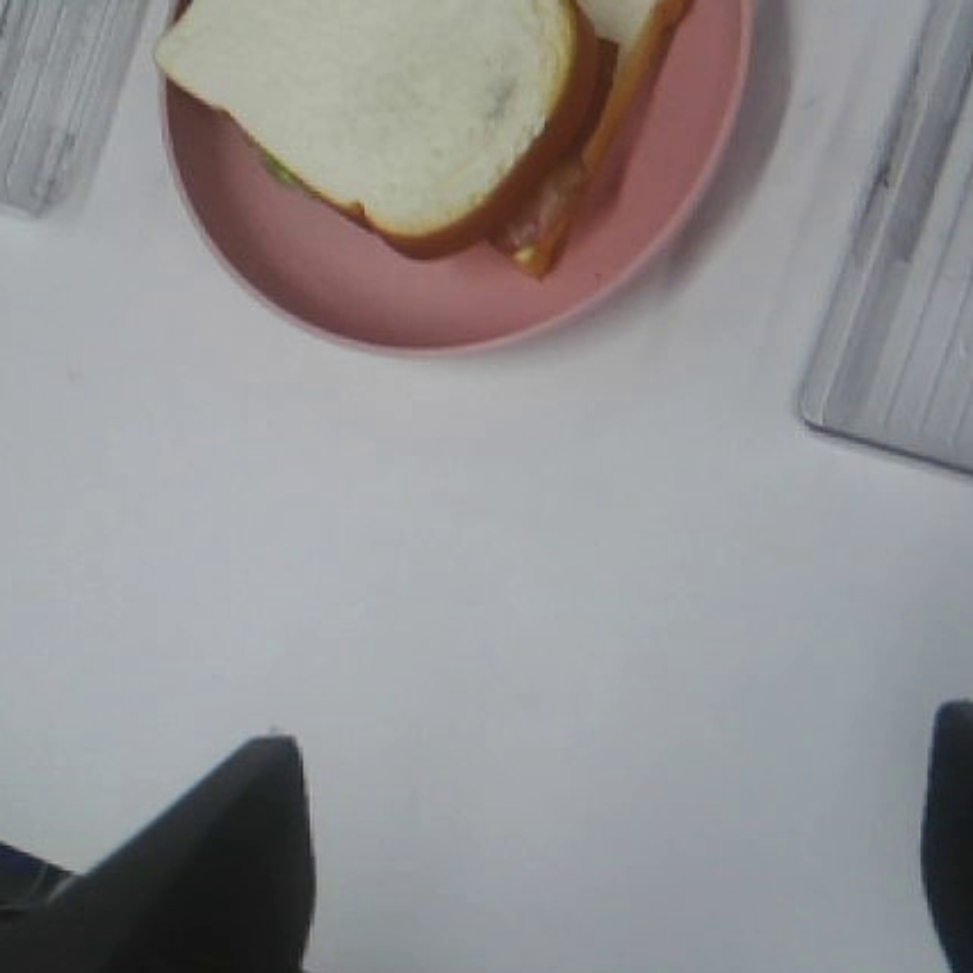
Q: Is the sandwich near (x=399, y=94) on the gripper's line, within 35 mm?
a: No
b: Yes
A: a: No
Q: Is the sandwich near (x=399, y=94) still farther away than 200 mm along the line the tool tip is pointing?
a: Yes
b: No
A: a: Yes
